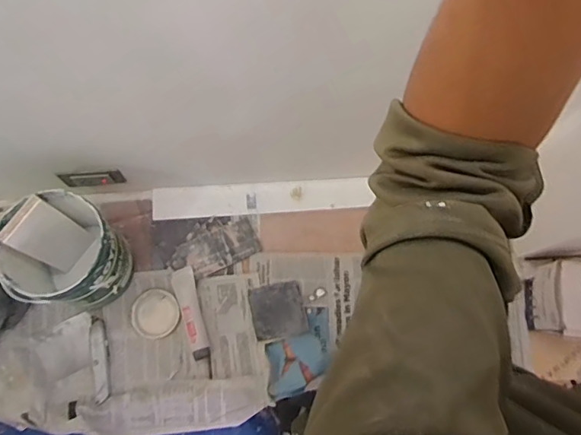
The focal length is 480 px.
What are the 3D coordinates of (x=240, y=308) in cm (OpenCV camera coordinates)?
(-9.8, 17.6, 92.9)

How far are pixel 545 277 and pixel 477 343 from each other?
2.645ft

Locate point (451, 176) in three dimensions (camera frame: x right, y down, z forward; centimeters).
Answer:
(7.9, -2.0, 24.3)

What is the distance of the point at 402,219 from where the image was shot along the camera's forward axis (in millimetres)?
247

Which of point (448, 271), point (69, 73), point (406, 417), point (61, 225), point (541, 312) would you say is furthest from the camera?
point (541, 312)

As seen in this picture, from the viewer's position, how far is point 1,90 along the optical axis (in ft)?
2.443

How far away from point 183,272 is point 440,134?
30.03 inches

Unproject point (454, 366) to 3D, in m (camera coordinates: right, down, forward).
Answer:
(0.067, 0.061, 0.202)

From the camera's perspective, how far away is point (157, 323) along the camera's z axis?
905mm

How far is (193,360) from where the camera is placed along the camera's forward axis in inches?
35.05

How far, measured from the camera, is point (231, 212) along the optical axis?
988 mm

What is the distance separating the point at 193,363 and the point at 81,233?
1.055ft

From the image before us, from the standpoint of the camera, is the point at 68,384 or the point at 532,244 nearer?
the point at 68,384

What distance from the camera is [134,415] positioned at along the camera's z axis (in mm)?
862

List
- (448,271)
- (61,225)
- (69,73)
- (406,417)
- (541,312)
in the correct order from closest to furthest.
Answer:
(406,417)
(448,271)
(69,73)
(61,225)
(541,312)

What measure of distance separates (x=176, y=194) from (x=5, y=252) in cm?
34.1

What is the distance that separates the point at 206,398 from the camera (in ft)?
2.901

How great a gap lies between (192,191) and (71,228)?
0.247 meters

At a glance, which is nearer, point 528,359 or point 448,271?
point 448,271

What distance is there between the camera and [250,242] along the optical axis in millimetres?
972

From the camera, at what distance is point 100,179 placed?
93.3 centimetres

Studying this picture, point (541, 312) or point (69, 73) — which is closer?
point (69, 73)

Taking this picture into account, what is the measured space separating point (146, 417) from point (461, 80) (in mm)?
845
